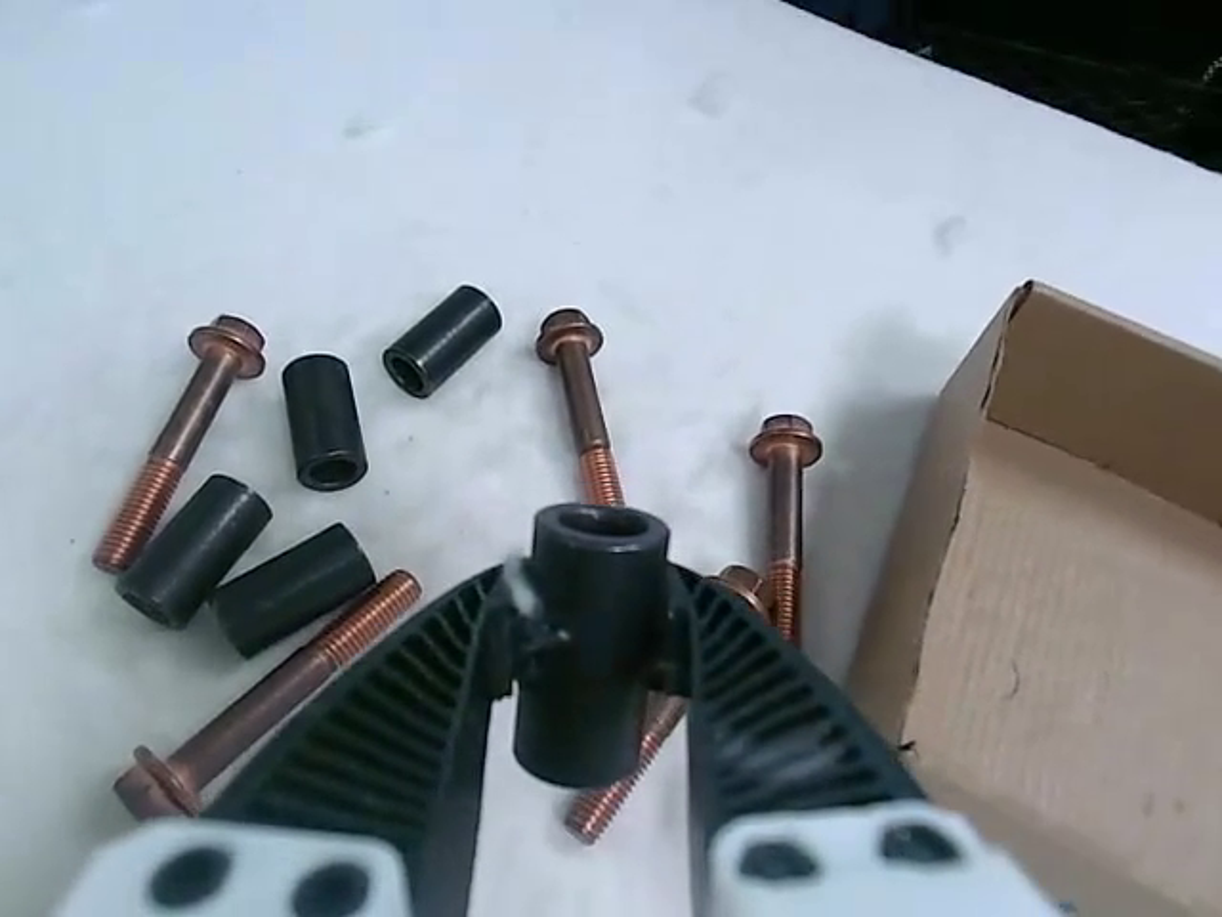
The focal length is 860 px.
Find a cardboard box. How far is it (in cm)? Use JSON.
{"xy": [1070, 633], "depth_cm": 24.3}
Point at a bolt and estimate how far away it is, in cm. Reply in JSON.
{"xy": [783, 526], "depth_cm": 24.0}
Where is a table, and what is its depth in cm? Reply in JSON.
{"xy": [575, 155], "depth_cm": 33.3}
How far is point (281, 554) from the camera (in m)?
0.208
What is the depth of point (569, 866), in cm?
19.2
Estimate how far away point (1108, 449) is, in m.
0.261
